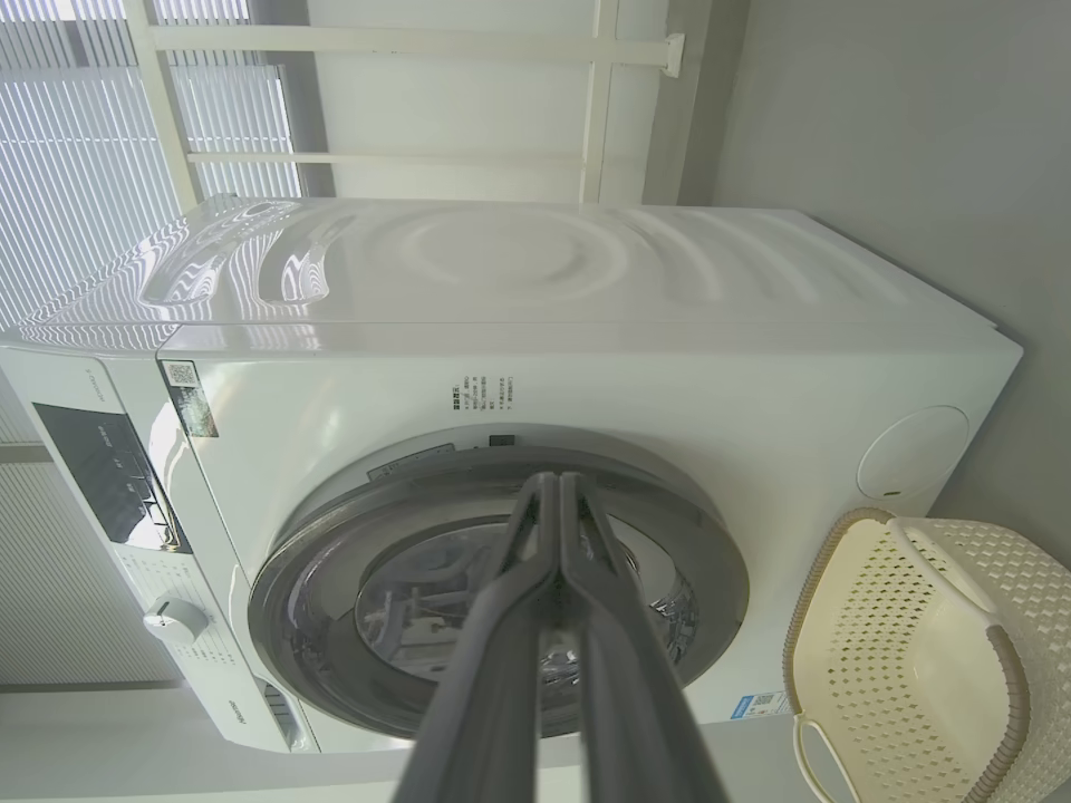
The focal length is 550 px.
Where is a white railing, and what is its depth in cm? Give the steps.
Position in the image: (596, 48)
Endpoints: (150, 105), (607, 105)
Apparent size = 607 - 150 = 457 px
Physical size ≈ 86.9 cm
Depth = focal length · physical size / apparent size = 550 · 86.9 / 457 = 104.6 cm
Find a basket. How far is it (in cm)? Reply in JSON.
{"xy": [963, 659], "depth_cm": 53.5}
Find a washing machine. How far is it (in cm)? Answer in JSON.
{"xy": [308, 383], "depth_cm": 40.7}
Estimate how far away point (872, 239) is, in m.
0.663
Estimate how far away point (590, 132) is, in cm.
113.8
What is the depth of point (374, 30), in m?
1.031
